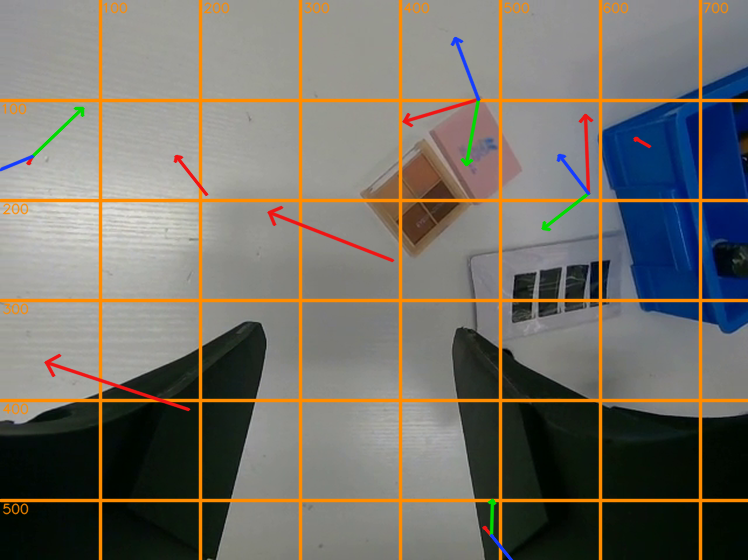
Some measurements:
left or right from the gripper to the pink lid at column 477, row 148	Right
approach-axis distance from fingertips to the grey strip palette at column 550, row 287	7.4 in
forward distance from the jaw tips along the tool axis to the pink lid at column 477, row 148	9.8 in
